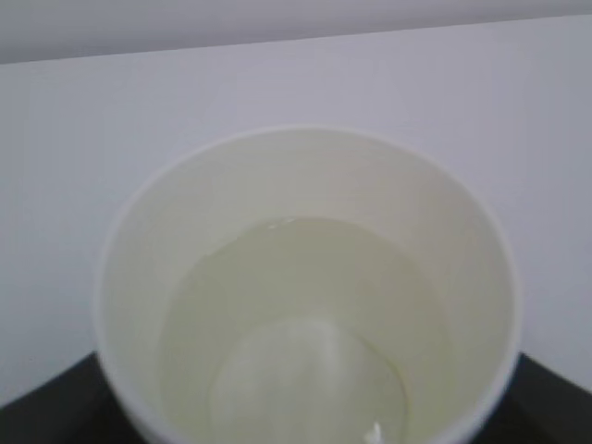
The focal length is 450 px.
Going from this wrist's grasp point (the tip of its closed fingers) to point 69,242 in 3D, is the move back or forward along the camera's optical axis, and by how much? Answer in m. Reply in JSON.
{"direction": "forward", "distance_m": 0.088}

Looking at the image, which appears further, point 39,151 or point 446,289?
point 39,151

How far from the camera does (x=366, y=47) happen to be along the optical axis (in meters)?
0.361

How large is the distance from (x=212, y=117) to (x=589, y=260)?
21.6 cm

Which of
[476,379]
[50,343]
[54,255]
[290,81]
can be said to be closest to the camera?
[476,379]

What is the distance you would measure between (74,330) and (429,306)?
0.136m

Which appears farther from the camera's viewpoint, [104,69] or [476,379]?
[104,69]

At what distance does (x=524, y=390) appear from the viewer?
74 millimetres

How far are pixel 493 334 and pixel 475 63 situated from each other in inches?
11.65

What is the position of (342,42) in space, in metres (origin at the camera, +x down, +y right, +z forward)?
(-0.133, 0.038, 0.369)

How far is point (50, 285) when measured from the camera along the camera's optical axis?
191mm

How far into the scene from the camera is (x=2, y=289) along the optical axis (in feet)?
0.622

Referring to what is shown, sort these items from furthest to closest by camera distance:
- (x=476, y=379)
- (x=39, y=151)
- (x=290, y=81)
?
(x=290, y=81)
(x=39, y=151)
(x=476, y=379)

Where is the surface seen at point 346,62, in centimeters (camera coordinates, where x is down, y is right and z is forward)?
(-10.8, 3.8, 34.3)

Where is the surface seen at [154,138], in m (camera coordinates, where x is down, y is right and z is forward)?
(-0.041, -0.084, 0.271)

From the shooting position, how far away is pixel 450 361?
0.314ft

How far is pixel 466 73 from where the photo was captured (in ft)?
1.073

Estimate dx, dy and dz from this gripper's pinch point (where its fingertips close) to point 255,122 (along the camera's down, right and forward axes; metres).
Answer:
(-0.084, -0.027, 0.162)

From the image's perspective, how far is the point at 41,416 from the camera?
0.221ft

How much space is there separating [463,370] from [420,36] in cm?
34.1

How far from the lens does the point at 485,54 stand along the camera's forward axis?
34.9 cm

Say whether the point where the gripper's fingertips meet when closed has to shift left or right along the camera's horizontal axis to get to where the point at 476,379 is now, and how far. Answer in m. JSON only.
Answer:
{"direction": "right", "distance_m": 0.030}

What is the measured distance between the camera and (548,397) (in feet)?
0.237

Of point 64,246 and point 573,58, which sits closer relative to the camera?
point 64,246

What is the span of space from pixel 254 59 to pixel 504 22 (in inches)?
8.69

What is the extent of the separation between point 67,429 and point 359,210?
0.082 metres

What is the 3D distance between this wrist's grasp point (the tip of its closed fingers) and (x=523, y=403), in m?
0.060
